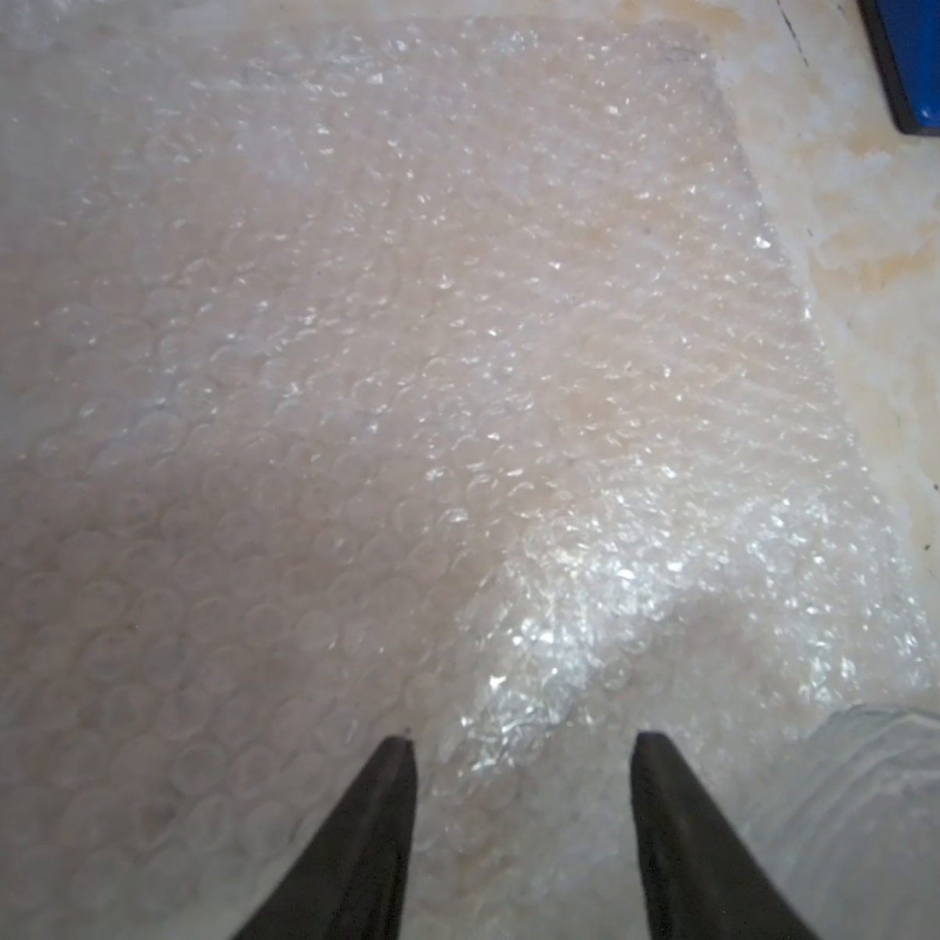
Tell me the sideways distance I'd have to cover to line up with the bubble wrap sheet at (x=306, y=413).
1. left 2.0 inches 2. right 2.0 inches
1
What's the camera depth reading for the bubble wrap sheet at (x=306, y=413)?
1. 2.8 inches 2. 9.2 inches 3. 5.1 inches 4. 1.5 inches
3
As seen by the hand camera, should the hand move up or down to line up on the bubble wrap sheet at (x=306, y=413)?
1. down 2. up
2
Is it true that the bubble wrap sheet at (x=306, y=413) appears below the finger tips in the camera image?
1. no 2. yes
1
